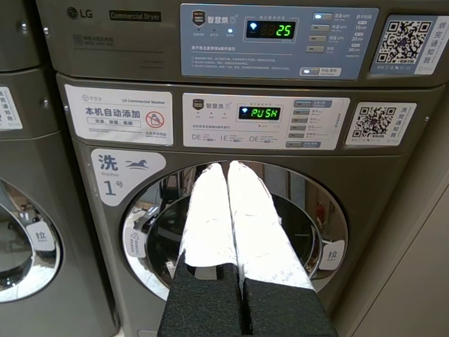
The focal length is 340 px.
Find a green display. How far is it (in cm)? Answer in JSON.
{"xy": [249, 112], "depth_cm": 56.7}
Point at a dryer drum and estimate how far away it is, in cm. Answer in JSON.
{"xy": [311, 214], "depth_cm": 72.1}
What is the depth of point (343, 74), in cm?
52.2
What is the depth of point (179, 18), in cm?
47.7
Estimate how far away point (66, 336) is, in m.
1.141
